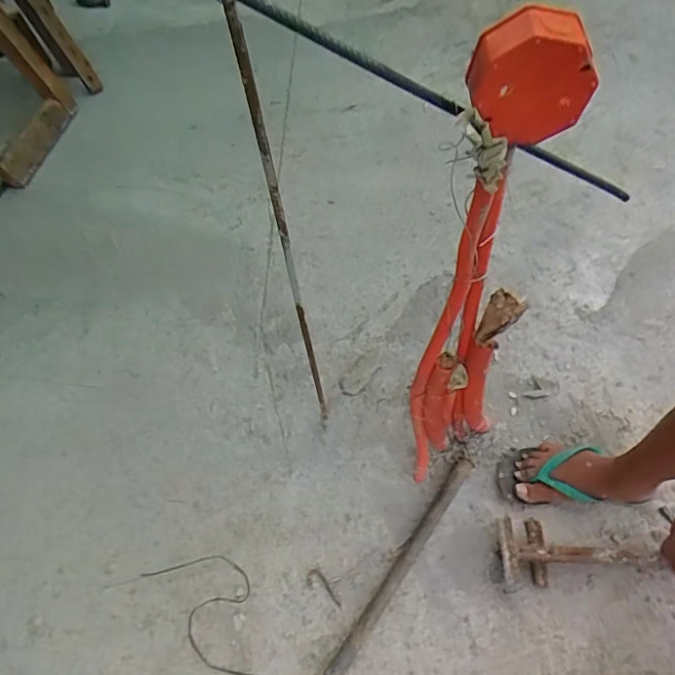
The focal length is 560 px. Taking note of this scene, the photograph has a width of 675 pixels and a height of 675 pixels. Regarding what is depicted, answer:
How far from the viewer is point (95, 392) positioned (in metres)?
1.18

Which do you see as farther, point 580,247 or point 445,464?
point 580,247

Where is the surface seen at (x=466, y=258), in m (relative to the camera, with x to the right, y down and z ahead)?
(0.150, -0.091, 0.649)

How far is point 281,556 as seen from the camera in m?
0.96

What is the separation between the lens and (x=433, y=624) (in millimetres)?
893

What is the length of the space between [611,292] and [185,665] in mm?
1118

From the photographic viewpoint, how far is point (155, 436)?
3.627ft

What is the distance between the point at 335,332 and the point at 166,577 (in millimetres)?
588

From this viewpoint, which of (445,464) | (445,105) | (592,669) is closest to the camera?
(445,105)

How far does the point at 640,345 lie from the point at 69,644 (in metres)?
1.20

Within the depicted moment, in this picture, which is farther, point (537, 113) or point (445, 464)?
point (445, 464)

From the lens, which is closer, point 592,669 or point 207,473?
point 592,669

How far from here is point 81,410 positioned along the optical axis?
3.785ft

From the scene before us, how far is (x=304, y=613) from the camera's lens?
91.0cm

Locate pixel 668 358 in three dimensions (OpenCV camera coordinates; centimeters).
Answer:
(68.1, 4.3, 114.6)

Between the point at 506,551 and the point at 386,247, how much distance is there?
751 mm

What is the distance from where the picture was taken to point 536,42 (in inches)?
18.26

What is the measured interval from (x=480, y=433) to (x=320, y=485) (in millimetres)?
314

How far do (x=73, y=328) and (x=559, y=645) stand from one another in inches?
46.58

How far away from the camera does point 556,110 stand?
500 mm

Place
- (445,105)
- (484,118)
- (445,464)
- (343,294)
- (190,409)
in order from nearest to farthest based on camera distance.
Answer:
1. (484,118)
2. (445,105)
3. (445,464)
4. (190,409)
5. (343,294)

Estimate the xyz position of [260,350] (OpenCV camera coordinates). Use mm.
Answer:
(-169, 29, 1236)

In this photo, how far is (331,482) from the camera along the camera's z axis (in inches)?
40.93
